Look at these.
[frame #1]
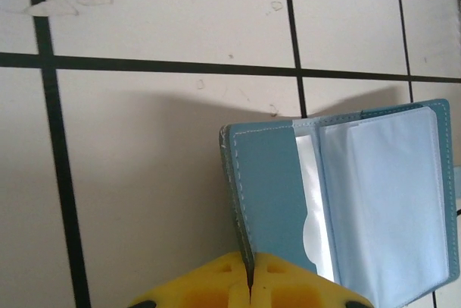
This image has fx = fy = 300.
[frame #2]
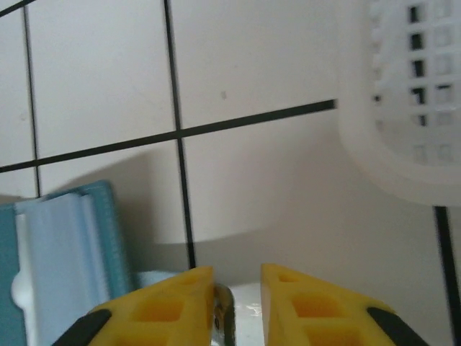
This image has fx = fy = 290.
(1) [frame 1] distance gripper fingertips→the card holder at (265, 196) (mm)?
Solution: The card holder at (265, 196) is 24 millimeters away.
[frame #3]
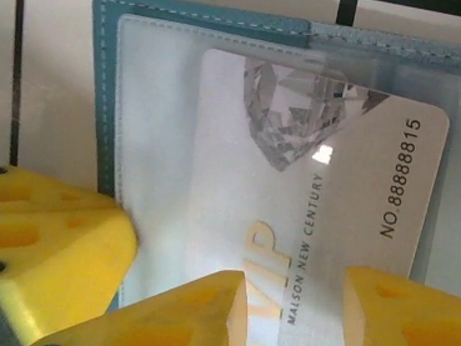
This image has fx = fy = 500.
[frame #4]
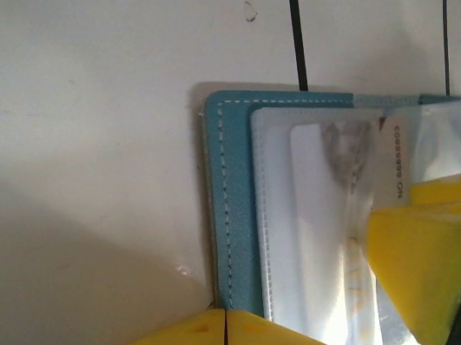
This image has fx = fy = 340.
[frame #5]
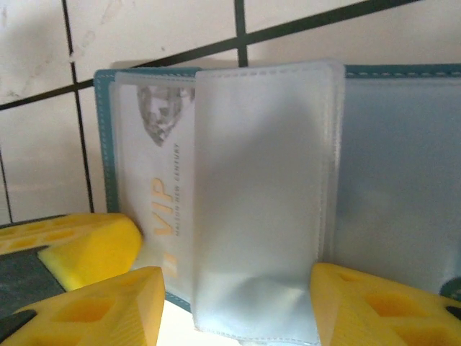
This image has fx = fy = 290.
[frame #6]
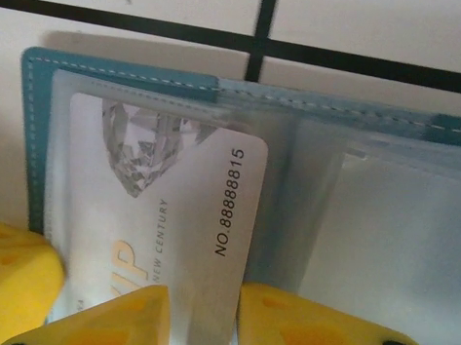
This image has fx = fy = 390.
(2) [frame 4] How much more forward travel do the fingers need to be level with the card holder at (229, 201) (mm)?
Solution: About 10 millimeters along the axis.
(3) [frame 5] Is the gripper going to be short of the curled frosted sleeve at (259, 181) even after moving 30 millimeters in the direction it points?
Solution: No
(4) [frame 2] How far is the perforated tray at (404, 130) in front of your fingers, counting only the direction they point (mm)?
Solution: 31 millimeters.
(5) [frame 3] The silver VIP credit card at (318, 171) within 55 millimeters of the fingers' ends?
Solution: Yes
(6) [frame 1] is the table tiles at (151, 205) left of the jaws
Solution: Yes
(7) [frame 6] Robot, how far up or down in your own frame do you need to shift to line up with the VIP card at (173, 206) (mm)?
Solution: Just 23 millimeters up.
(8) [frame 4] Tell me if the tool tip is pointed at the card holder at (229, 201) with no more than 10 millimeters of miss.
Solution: No
